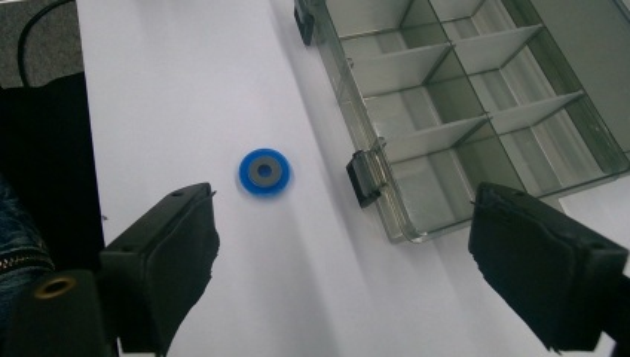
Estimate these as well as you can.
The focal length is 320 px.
The estimated width of the blue disc located at <265, 168> is 2.8 centimetres.
From where the picture was taken, the blue disc located at <265, 168> is about 18.6 centimetres away.
